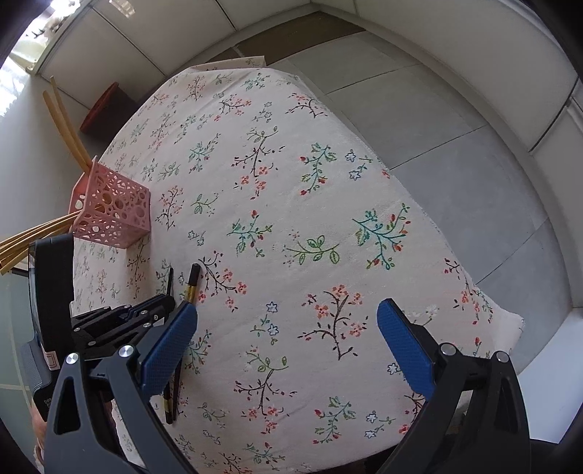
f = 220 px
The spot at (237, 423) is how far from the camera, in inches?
6.2
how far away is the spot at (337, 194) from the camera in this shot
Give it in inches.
7.0
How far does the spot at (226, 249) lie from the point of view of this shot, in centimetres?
20.2
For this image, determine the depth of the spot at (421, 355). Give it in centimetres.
6.5
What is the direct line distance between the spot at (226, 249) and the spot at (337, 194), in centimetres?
11.0
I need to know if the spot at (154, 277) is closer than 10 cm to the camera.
No
